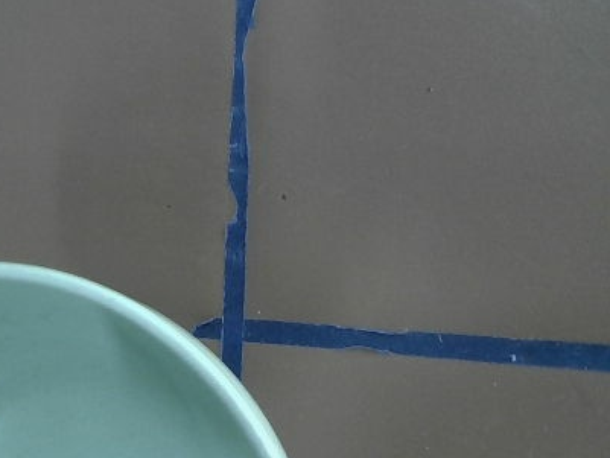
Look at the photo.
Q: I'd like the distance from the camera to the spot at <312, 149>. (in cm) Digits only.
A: 30.2
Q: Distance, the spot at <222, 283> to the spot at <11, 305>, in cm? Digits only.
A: 13.6
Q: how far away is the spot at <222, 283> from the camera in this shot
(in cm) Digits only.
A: 31.0
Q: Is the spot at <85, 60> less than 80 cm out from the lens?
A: Yes.
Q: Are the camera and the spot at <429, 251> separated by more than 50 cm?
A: No.
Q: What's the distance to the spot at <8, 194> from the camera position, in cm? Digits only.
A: 34.3
